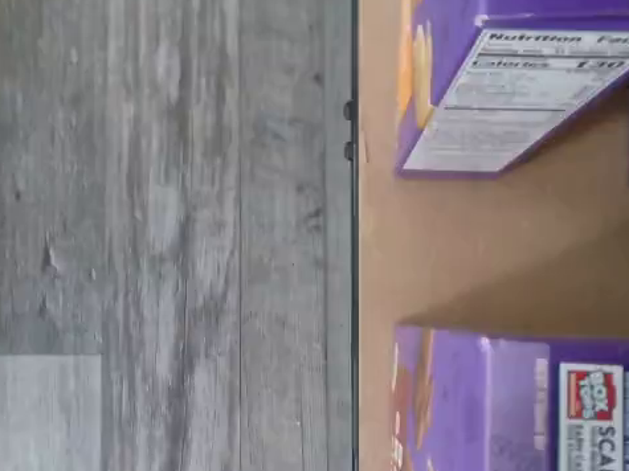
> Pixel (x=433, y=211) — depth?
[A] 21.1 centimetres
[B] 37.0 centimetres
B
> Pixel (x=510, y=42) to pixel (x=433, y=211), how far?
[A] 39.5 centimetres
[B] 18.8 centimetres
B
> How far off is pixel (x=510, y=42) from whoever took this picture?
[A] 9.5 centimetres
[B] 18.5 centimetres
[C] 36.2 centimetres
B
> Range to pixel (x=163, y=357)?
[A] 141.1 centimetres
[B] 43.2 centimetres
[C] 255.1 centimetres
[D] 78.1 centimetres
B
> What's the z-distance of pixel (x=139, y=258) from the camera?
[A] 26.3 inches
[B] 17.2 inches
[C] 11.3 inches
B
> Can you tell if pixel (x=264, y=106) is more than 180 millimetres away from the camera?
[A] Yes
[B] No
A
